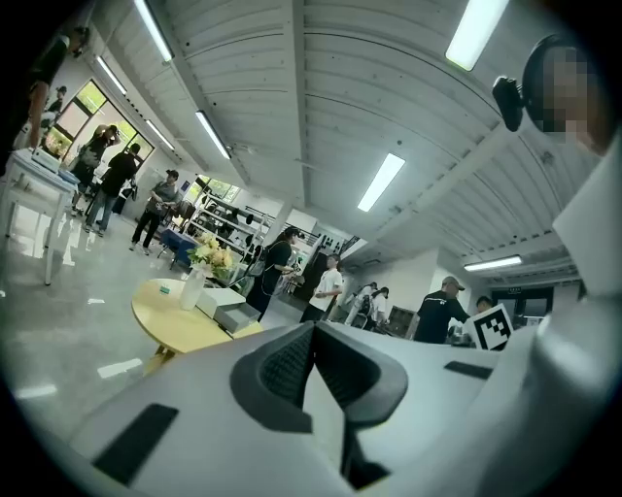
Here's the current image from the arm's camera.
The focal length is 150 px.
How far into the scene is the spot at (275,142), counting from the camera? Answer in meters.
Approximately 2.16 m.
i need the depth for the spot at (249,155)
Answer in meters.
Looks like 2.77 m.
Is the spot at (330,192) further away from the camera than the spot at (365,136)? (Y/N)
Y.
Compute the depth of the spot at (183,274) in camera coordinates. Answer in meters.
I'd estimate 2.30 m.
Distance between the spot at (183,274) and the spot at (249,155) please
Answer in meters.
Around 2.85 m.
